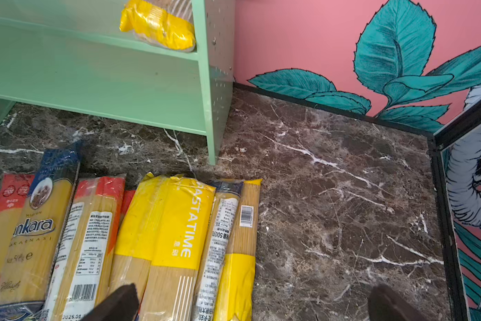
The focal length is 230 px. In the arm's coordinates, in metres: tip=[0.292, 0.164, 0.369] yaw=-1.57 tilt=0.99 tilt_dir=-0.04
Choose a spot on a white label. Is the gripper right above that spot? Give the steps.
White label: pixel (79, 305)
Spot straight below the gripper: (239, 307)
Gap right in the picture ≈ -0.227 m
Gap up in the picture ≈ 0.004 m
Picture right, in the arm's axes = (cos(yaw), sin(yaw)) = (cos(-1.57), sin(-1.57)) = (0.001, -1.000)
Picture up, in the arm's axes = (-sin(yaw), cos(yaw)) = (1.000, 0.001)
Move = gap right × picture right + gap up × picture up = -0.227 × (0.001, -1.000) + 0.004 × (1.000, 0.001) = (0.004, 0.227) m
New position = tip + move = (0.292, 0.164) + (0.004, 0.227) = (0.296, 0.391) m
Length of the move = √(0.004² + 0.227²) = 0.227 m
Lined up (within 0.02 m)? 0.227 ≥ 0.02, so no
